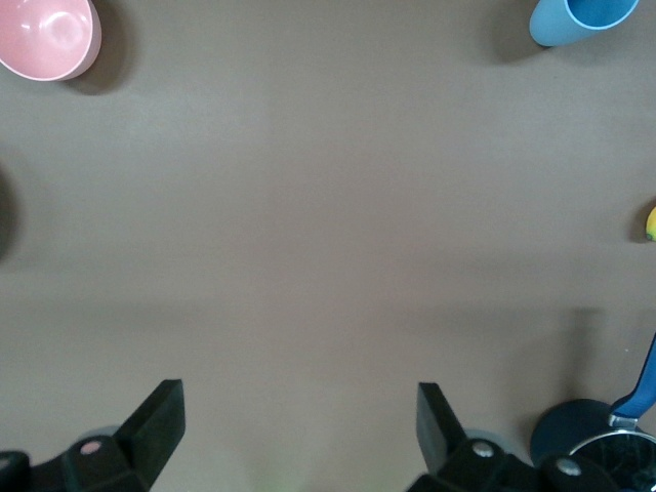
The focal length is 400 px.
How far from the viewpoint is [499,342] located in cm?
58.9

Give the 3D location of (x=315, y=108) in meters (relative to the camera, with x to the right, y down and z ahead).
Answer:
(-0.021, -0.186, 0.529)

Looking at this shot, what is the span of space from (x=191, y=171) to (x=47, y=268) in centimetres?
26.7

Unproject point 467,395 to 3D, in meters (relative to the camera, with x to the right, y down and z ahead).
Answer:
(0.211, 0.227, 0.608)

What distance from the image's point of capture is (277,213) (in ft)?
1.831

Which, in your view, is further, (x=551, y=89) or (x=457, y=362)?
(x=457, y=362)

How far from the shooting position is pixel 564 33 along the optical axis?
448 mm

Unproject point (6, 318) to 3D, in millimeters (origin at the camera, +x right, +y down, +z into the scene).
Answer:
(-497, 109, 603)

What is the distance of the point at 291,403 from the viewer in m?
0.619

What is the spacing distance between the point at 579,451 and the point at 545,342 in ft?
0.476

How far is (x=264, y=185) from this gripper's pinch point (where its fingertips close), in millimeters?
422

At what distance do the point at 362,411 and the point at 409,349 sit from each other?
0.127m

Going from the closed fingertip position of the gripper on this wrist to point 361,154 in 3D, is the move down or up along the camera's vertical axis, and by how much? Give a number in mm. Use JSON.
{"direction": "up", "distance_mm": 186}

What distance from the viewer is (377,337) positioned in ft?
1.937

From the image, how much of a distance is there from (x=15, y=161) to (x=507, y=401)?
0.804 meters

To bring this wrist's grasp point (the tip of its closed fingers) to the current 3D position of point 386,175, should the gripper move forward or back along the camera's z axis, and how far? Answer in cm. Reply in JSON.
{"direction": "forward", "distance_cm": 38.0}

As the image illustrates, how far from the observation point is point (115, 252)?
57.8cm

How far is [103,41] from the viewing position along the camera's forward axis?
0.520 m

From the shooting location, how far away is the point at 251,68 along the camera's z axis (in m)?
0.521

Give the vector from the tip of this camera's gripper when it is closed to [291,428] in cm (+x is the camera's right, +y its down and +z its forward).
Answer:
(-5.1, 22.9, 46.5)

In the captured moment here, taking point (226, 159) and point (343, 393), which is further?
point (343, 393)

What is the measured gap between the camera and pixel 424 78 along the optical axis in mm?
518

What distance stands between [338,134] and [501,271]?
30.1 cm

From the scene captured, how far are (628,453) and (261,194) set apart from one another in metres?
0.609

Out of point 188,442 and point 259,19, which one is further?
point 188,442
